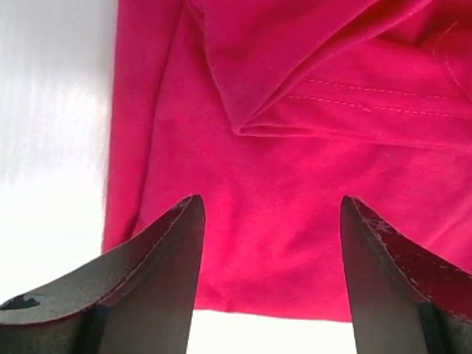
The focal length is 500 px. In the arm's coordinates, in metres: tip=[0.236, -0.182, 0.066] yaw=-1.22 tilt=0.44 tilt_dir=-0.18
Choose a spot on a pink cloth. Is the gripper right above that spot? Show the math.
Pink cloth: at (415, 85)
Where the gripper would land: (243, 137)
Error right in the image ≈ 0.064 m
Error up in the image ≈ 0.018 m
Image right, in the arm's axes = (cos(yaw), sin(yaw)) = (cos(-1.22), sin(-1.22)) = (0.344, -0.939)
Image up, in the arm's axes = (-sin(yaw), cos(yaw)) = (0.939, 0.344)
Move = error right * image right + error up * image up = 0.064 * (0.344, -0.939) + 0.018 * (0.939, 0.344) = (0.039, -0.054) m
New position = tip + move = (0.236, -0.182) + (0.039, -0.054) = (0.275, -0.236) m
Length of the move = sqrt(0.039^2 + (-0.054)^2) = 0.067 m
Lined up (within 0.02 m)? 0.067 >= 0.02, so no
